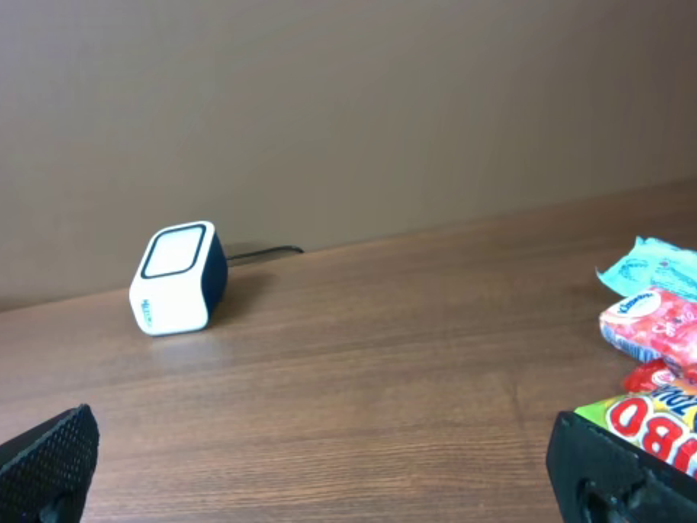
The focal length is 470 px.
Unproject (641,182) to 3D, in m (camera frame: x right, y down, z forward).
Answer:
(0.360, -0.098, 0.598)

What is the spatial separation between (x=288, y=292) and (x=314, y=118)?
0.696 feet

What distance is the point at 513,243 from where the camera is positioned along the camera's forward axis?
54.3cm

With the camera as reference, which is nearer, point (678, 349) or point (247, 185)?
point (678, 349)

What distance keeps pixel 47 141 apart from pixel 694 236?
750 millimetres

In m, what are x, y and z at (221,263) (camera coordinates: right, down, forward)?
(-0.159, 0.003, 0.578)

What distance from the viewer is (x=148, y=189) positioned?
0.613 meters

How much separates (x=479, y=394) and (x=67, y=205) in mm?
583

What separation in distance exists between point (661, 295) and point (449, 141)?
0.298 metres

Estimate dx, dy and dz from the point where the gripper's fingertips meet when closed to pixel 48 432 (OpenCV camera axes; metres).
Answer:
(-0.045, -0.005, -0.018)

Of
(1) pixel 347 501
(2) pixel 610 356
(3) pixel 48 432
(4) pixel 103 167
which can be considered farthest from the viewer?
(4) pixel 103 167

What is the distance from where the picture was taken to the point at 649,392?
26.8cm

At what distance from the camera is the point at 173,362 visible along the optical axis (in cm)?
47.5

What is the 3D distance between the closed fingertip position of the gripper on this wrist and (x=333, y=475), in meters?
0.242

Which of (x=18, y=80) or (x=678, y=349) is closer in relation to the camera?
(x=678, y=349)

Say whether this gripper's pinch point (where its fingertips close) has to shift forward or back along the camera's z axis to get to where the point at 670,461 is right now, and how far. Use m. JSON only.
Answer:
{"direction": "forward", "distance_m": 0.134}

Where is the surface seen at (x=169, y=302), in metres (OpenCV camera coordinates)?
(-0.197, 0.045, 0.506)

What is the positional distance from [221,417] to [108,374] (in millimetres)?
174

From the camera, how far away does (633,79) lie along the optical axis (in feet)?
1.787

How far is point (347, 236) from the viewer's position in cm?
63.6

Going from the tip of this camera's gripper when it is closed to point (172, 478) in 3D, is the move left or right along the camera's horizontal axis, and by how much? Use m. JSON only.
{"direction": "left", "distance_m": 0.124}

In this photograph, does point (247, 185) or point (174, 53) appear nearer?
point (174, 53)

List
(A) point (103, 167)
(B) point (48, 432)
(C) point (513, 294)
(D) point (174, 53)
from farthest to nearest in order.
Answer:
(A) point (103, 167), (D) point (174, 53), (C) point (513, 294), (B) point (48, 432)

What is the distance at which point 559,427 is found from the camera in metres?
0.094

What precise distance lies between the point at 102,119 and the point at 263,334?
34.8 cm

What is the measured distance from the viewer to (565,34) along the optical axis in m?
0.524

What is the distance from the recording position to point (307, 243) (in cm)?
64.4
